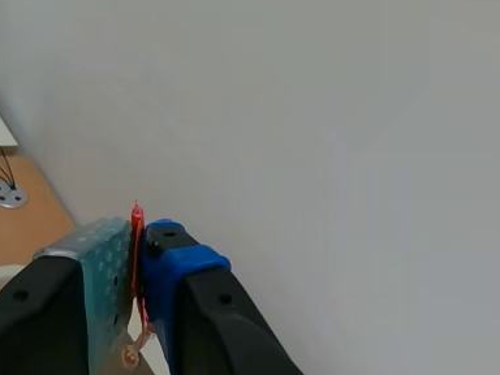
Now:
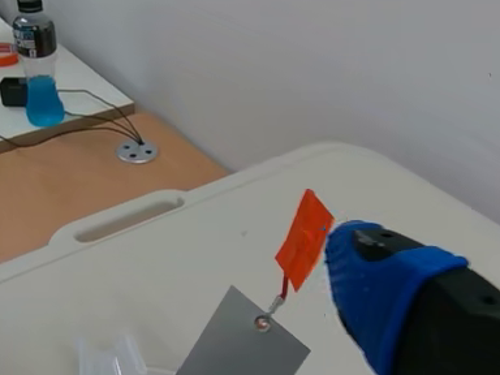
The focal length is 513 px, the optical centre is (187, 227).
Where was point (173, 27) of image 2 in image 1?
[73, 101]
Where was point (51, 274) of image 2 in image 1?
out of view
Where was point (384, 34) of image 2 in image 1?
[229, 185]
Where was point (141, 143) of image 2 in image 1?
[13, 188]
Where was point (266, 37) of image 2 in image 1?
[145, 145]
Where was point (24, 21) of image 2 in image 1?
out of view
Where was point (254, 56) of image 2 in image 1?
[132, 155]
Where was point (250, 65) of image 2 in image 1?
[127, 161]
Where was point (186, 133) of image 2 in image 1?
[58, 190]
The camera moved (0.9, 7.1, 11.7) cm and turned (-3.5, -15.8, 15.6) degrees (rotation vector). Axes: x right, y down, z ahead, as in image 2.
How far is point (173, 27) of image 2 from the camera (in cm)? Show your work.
In image 1: (73, 101)
Lens distortion: small
Corrected for the turn = (73, 101) rotated by (3.5, 15.8, -15.6) degrees = (181, 88)
Parallax in y = 88 - 27 = 61 px
Pixels from centre = 88 - 227 = -139 px
Depth = (focal length × move down - pixels from centre × move ahead) / parallax = (513 × 7.1 - (-139) × 11.7) / 61 = (3642.3 - (-1626.3)) / 61 = 5268.6 / 61 = 86.4 cm
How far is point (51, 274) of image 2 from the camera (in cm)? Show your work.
In image 1: out of view, so can't triangulate
Depth ≈ 38.6 cm
